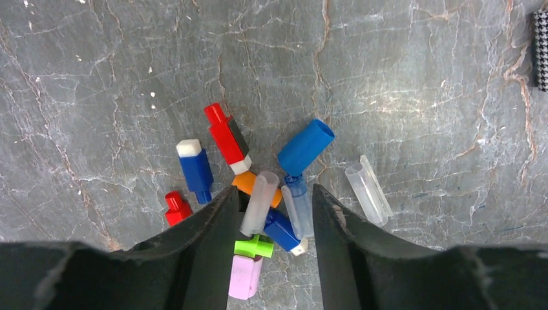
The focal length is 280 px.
closer one? pixel column 158, row 278 / pixel column 199, row 91
Return JSON.
Answer:
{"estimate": "pixel column 158, row 278"}
Could you work out the distance between pixel column 212, row 256 and pixel column 199, row 91 (cm)? Roughly is fine. Return JSON.
Answer:
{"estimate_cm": 10}
Please estimate how far pixel column 97, row 71 lies from pixel column 158, row 278. In cm, please. Roughly is fine. Return JSON.
Answer:
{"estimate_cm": 15}
Less than 8 cm between the lens and pixel column 273, row 117? Return JSON.
Answer:
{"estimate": false}
How much distance separates the camera from pixel column 212, row 256 (cm)? Roughly is fine. Return JSON.
Answer:
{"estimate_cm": 9}
